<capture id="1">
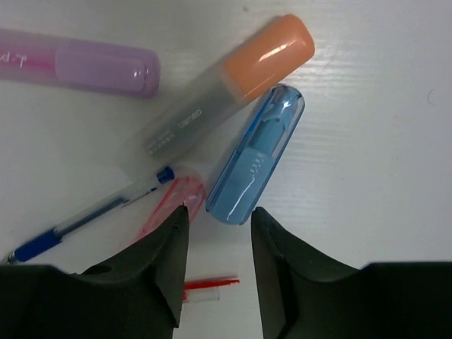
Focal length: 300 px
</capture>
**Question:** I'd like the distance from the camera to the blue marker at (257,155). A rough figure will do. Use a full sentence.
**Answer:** Looking through the camera, the blue marker at (257,155) is about 16 centimetres away.

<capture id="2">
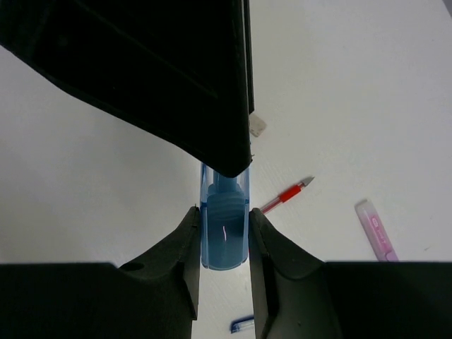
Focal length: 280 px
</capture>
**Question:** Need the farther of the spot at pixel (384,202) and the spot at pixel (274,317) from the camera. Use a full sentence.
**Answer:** Of the two, the spot at pixel (384,202) and the spot at pixel (274,317), the farther is the spot at pixel (384,202).

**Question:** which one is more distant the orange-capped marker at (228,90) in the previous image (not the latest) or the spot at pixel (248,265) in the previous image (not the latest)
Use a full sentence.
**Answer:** Of the orange-capped marker at (228,90) in the previous image (not the latest) and the spot at pixel (248,265) in the previous image (not the latest), the one sitting further away is the spot at pixel (248,265) in the previous image (not the latest).

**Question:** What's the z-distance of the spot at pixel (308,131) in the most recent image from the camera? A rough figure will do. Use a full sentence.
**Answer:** The scene depth at the spot at pixel (308,131) in the most recent image is 37 centimetres.

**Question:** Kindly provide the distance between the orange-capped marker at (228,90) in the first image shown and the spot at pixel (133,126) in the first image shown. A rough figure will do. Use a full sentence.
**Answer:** As the crow flies, the orange-capped marker at (228,90) in the first image shown to the spot at pixel (133,126) in the first image shown is 6 centimetres.

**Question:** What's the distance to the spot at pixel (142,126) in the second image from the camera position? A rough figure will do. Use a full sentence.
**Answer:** Looking through the camera, the spot at pixel (142,126) in the second image is about 9 centimetres away.

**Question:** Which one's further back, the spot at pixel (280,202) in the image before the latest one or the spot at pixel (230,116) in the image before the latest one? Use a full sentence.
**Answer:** Looking at the spot at pixel (280,202) in the image before the latest one and the spot at pixel (230,116) in the image before the latest one, the one further back is the spot at pixel (280,202) in the image before the latest one.

